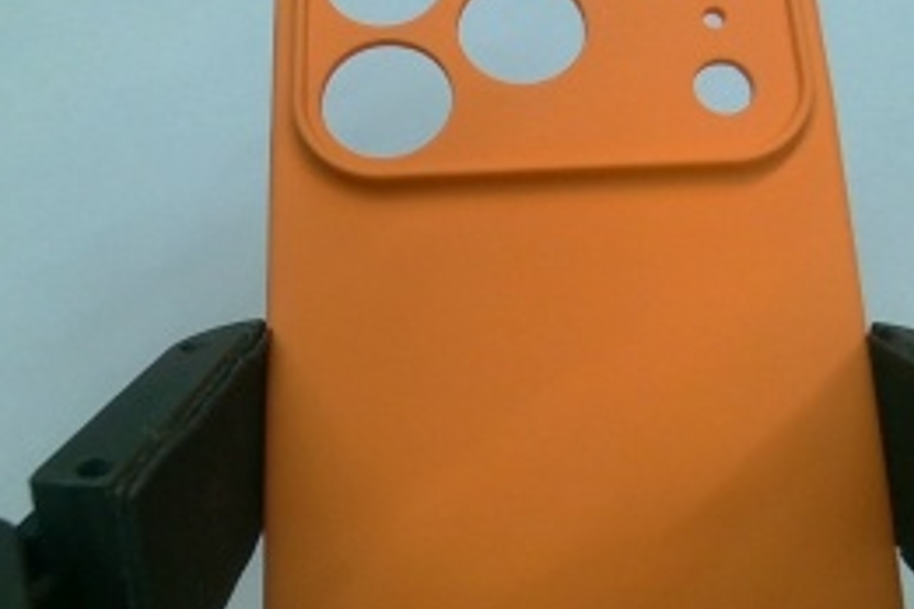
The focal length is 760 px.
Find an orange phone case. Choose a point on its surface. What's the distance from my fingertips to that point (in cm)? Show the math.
Where the fingertips would meet: at (552, 365), depth ≈ 11.2 cm
Orange phone case: at (583, 554), depth ≈ 7.8 cm
Ahead = object depth - fingertip depth = 7.8 - 11.2 = -3.4 cm
Right of the fingertips ≈ 0.0 cm
Down from the fingertips ≈ 1.7 cm
Distance = sqrt(ahead^2 + right^2 + down^2) = sqrt((-3.4)^2 + 0.0^2 + 1.7^2) = 3.8 cm
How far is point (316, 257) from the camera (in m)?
0.085
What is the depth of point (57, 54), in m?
0.263
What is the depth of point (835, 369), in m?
0.083
